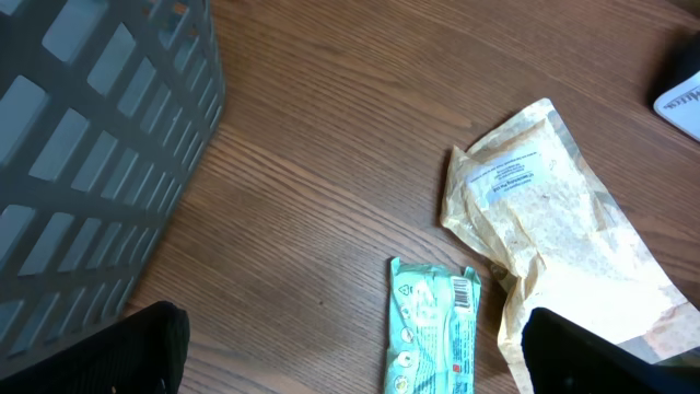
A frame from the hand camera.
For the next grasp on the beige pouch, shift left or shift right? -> Right
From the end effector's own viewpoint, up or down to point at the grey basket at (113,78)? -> Up
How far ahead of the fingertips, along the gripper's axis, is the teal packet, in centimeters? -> 15.5 cm
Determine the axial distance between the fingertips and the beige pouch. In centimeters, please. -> 18.6 cm
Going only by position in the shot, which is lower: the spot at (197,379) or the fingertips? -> The spot at (197,379)
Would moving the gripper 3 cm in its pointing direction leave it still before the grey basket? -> Yes
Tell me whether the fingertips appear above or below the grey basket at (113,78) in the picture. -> Below
